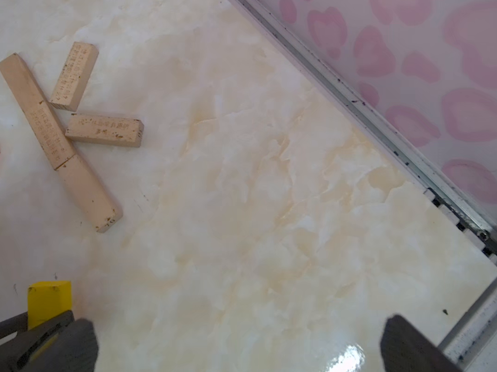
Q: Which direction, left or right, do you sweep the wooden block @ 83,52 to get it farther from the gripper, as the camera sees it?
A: left
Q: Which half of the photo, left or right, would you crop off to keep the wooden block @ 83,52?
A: right
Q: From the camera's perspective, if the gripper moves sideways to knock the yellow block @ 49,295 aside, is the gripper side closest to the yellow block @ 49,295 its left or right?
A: left
